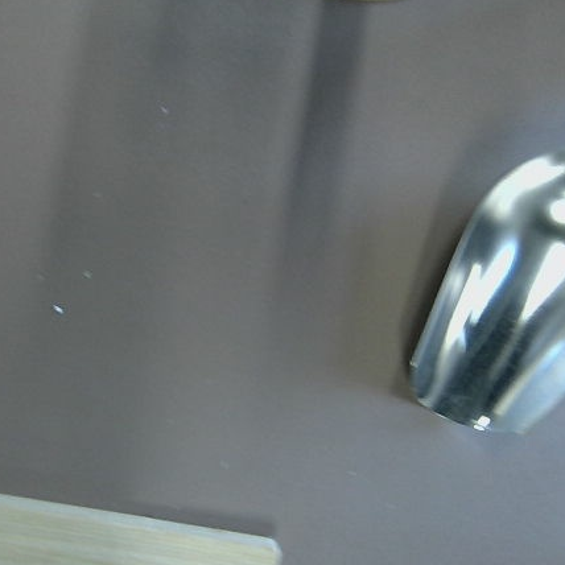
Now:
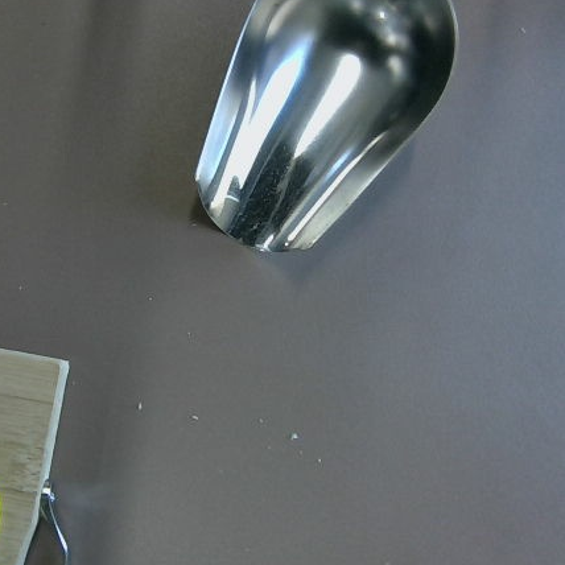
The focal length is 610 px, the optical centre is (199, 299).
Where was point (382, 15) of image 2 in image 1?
out of view
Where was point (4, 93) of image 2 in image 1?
[205, 267]
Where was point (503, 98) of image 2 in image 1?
out of view
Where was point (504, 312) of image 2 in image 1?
out of view
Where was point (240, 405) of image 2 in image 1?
out of view
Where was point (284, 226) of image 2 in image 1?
[494, 407]
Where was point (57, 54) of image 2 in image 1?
[256, 228]
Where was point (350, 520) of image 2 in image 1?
out of view
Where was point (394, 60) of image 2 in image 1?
out of view
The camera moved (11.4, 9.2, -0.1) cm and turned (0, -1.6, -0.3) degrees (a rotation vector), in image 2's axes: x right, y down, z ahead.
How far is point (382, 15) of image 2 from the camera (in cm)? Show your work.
Same point in image 1: out of view, so can't triangulate
Depth ≈ 29.2 cm
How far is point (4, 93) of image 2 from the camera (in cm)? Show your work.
Same point in image 1: (205, 267)
Lens distortion: small
With the camera's turn undone = (205, 267) rotated by (0, 1.6, 0.3) degrees = (222, 267)
Parallax in x = 222 - 4 = 218 px
Pixels from centre = 222 - 199 = 23 px
Depth = (focal length * move right - pixels from centre * move ahead) / parallax = (610 * 11.4 - 23 * (-0.1)) / 218 = (6954 - (-2.3)) / 218 = 6956.3 / 218 = 31.9 cm
